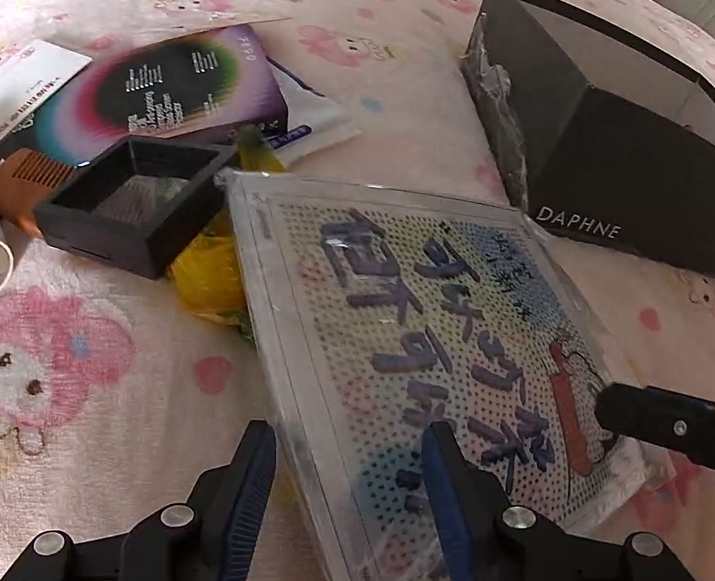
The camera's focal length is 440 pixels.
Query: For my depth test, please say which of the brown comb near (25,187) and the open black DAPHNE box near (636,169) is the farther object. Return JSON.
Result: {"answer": "open black DAPHNE box"}
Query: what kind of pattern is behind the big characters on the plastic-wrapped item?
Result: it's covered in rows of small dark dots over a pale multicolored background.
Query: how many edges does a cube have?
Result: twelve edges
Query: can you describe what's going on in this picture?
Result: a bunch of items are spread out on a pink cloth with cartoon prints, including a clear-wrapped flat item with big handwritten-style characters, dark boxes and a brown comb. black gripper fingers reach in from the bottom and right edges.
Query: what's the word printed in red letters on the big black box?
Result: the letters are actually white or silvery, not red, and they spell daphne.
